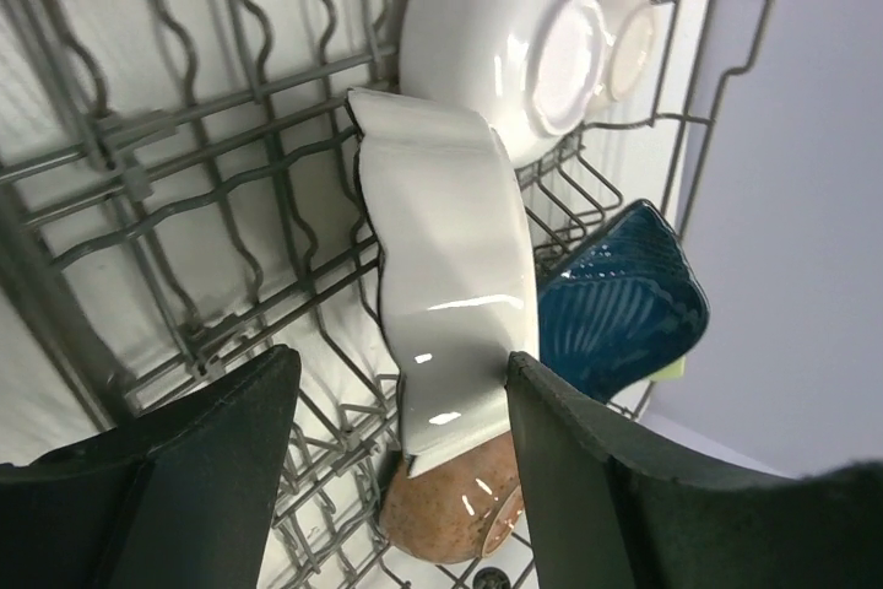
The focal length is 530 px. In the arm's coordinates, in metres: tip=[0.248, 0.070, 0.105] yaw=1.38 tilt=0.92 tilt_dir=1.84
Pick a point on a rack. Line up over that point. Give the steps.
Rack: at (299, 303)
Spot straight below the gripper: (399, 361)
Offset right in the image ≈ 0.038 m, after correcting for the viewing angle (in raw pixels, the point is left of the landing spot)
Offset up in the image ≈ -0.038 m, after correcting for the viewing angle (in raw pixels, the point is above the landing spot)
Image right, in the arm's axes = (cos(yaw), sin(yaw)) = (cos(1.38), sin(1.38)) = (0.190, 0.982)
Image up, in the arm's axes = (-sin(yaw), cos(yaw)) = (-0.982, 0.190)
Move = offset right × image right + offset up × image up = 0.038 × (0.190, 0.982) + (-0.038) × (-0.982, 0.190) = (0.045, 0.030) m
New position = tip + move = (0.248, 0.070) + (0.045, 0.030) = (0.293, 0.100) m
Distance to move = √(0.045² + 0.030²) = 0.054 m
Already lined up (within 0.02 m)? 0.054 ≥ 0.02, so no
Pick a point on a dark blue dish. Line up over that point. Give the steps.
Dark blue dish: at (624, 307)
Spot straight below the gripper: (399, 361)
Offset right in the image ≈ 0.249 m
Offset up in the image ≈ -0.102 m, after correcting for the viewing angle (in raw pixels, the point is above the landing spot)
Image right, in the arm's axes = (cos(yaw), sin(yaw)) = (cos(1.38), sin(1.38)) = (0.190, 0.982)
Image up, in the arm's axes = (-sin(yaw), cos(yaw)) = (-0.982, 0.190)
Move = offset right × image right + offset up × image up = 0.249 × (0.190, 0.982) + (-0.102) × (-0.982, 0.190) = (0.147, 0.225) m
New position = tip + move = (0.248, 0.070) + (0.147, 0.225) = (0.395, 0.295) m
Distance to move = √(0.147² + 0.225²) = 0.269 m
Already lined up (within 0.02 m)? 0.269 ≥ 0.02, so no
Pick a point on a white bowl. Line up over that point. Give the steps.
White bowl: at (502, 58)
Spot straight below the gripper: (399, 361)
Offset right in the image ≈ 0.106 m
Offset up in the image ≈ 0.067 m
Image right, in the arm's axes = (cos(yaw), sin(yaw)) = (cos(1.38), sin(1.38)) = (0.190, 0.982)
Image up, in the arm's axes = (-sin(yaw), cos(yaw)) = (-0.982, 0.190)
Move = offset right × image right + offset up × image up = 0.106 × (0.190, 0.982) + 0.067 × (-0.982, 0.190) = (-0.046, 0.117) m
New position = tip + move = (0.248, 0.070) + (-0.046, 0.117) = (0.202, 0.187) m
Distance to move = √((-0.046)² + 0.117²) = 0.126 m
Already lined up (within 0.02 m)? 0.126 ≥ 0.02, so no
